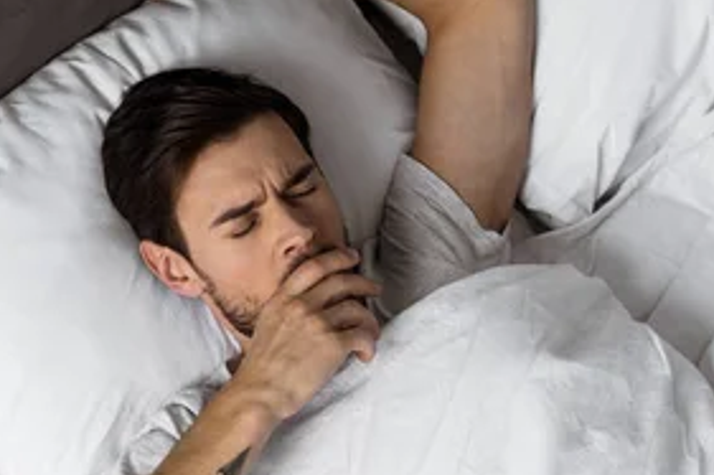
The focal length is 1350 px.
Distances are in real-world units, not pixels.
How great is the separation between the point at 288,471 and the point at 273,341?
0.34 feet

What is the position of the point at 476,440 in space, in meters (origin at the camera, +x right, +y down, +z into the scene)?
(0.09, 0.16, 1.04)

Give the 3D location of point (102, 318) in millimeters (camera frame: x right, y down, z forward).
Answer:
(-218, 71, 1178)

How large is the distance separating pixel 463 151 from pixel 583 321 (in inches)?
9.6

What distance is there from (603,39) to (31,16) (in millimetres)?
538

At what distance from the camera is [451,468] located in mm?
1032

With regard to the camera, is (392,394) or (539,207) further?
(539,207)

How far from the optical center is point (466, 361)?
106 centimetres

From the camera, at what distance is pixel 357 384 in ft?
3.63

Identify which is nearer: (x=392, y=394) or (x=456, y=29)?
(x=392, y=394)

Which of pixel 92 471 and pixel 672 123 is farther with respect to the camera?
pixel 672 123

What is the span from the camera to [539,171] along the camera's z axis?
53.7 inches

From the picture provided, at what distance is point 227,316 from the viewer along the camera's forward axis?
1.18 metres

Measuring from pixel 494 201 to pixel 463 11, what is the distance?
0.19m

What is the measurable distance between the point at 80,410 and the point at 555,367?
0.41 meters

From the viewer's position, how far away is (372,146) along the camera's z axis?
133cm

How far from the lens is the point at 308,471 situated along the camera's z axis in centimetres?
107

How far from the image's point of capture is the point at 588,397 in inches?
41.3

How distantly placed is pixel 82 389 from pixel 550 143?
1.71 feet

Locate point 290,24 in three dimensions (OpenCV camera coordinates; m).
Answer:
(-0.06, -0.21, 1.32)

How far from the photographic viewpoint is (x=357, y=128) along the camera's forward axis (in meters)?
1.32
